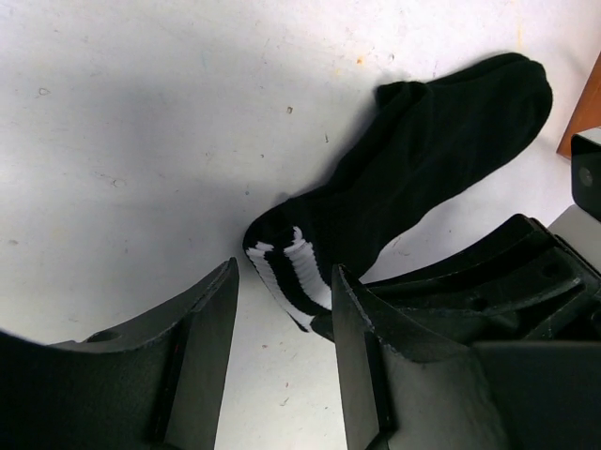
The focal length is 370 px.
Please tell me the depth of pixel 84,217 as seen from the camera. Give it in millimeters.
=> 126 mm
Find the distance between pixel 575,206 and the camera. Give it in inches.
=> 7.7 in
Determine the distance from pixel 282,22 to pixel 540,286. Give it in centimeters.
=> 15.3 cm
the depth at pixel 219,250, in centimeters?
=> 16.4 cm
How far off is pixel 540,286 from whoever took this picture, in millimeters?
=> 157 mm
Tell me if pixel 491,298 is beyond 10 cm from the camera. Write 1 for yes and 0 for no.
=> 1
